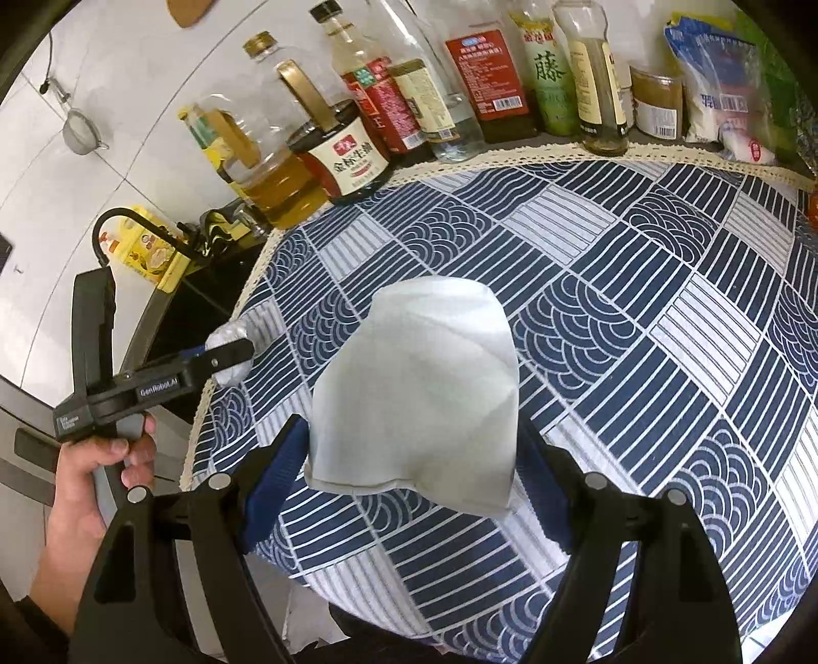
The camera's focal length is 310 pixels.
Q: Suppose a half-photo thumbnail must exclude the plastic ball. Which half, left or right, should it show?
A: Right.
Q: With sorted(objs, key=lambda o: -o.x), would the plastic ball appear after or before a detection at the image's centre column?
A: After.
